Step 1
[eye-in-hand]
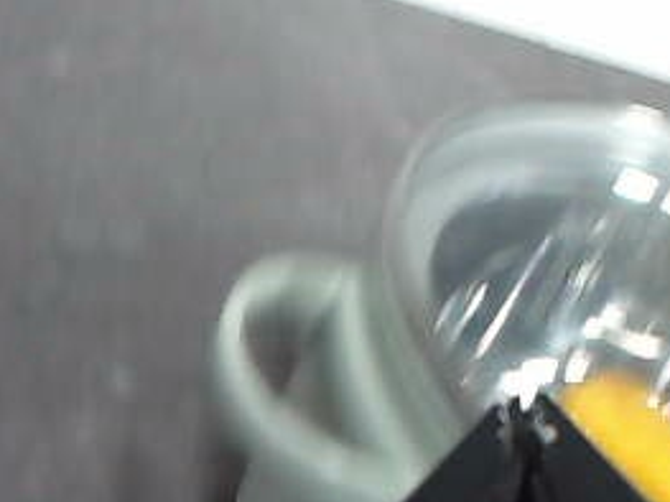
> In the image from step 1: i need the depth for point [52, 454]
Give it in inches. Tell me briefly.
Measured from the camera, point [52, 454] is 15.1 inches away.
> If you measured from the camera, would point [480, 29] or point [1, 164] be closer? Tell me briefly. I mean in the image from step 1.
Between point [1, 164] and point [480, 29], the nearer to the camera turns out to be point [1, 164].
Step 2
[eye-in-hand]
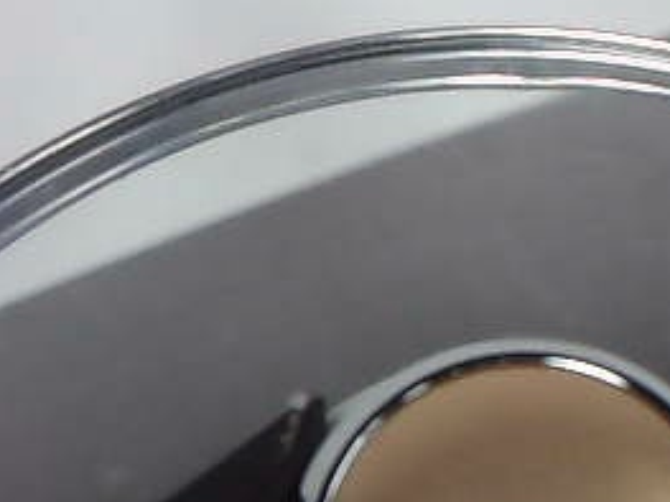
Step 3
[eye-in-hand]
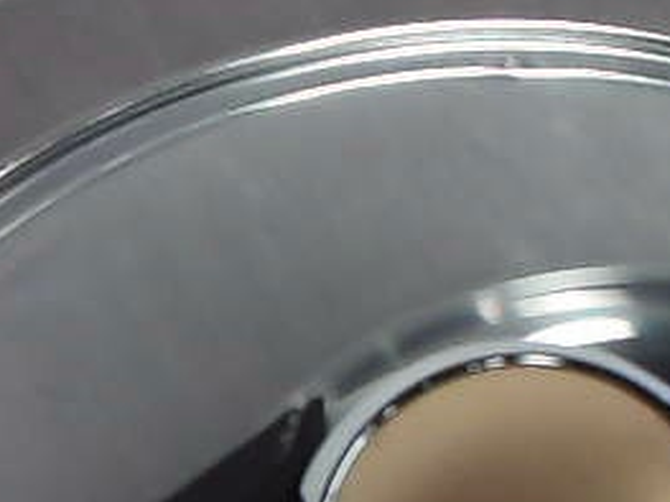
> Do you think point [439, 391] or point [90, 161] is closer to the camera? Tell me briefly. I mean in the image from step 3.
Between point [439, 391] and point [90, 161], the one more in the foreground is point [439, 391].
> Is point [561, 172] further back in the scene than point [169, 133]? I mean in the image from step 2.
yep
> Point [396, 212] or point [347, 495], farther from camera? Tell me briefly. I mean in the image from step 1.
Of point [396, 212] and point [347, 495], the more remote from the camera is point [396, 212].
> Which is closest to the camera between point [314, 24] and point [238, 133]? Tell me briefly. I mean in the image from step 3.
Of the two, point [314, 24] and point [238, 133], the one nearest the camera is point [238, 133].
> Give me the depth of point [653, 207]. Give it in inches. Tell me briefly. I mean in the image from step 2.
Point [653, 207] is at a depth of 27.1 inches.
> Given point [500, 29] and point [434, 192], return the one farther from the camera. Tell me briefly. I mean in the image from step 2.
Looking at point [500, 29] and point [434, 192], the one further back is point [434, 192].
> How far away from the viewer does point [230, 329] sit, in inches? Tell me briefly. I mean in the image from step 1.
Measured from the camera, point [230, 329] is 10.2 inches away.
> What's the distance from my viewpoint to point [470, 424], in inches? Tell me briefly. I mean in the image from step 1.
The camera is separated from point [470, 424] by 9.1 inches.
